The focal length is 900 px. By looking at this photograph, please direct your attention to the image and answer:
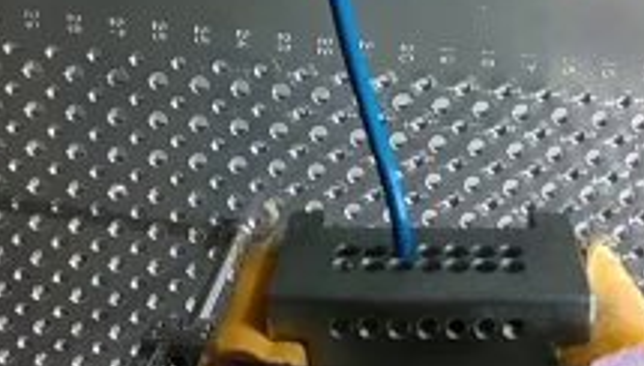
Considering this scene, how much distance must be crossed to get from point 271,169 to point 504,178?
11.9 cm

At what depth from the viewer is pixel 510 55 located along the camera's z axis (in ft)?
1.413

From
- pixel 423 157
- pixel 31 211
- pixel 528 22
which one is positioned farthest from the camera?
pixel 31 211

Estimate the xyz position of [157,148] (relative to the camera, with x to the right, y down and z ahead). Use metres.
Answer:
(-0.082, -0.018, 0.463)

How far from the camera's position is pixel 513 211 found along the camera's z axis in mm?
459

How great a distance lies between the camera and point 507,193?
45.6 centimetres

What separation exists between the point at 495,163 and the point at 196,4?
0.167 m

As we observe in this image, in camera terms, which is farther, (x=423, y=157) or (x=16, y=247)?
(x=16, y=247)

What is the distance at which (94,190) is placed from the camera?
1.558ft

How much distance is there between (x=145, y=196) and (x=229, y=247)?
2.01 inches

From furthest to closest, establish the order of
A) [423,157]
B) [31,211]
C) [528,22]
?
[31,211] → [423,157] → [528,22]

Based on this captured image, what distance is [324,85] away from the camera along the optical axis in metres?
0.445

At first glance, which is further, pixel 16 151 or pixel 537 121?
pixel 16 151

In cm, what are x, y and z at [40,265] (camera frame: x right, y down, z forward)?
(-14.6, 4.3, 49.2)

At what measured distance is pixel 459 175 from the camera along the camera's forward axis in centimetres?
45.4

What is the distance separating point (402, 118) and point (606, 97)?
0.333 feet

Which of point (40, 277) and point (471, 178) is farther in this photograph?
point (40, 277)

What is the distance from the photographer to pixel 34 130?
1.530ft

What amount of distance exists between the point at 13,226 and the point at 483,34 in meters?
0.260

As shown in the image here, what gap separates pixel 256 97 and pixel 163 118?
49 mm

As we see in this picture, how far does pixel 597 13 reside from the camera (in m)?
0.420

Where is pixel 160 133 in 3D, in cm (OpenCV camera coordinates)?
(-8.0, -2.5, 46.1)

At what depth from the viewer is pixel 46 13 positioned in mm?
445
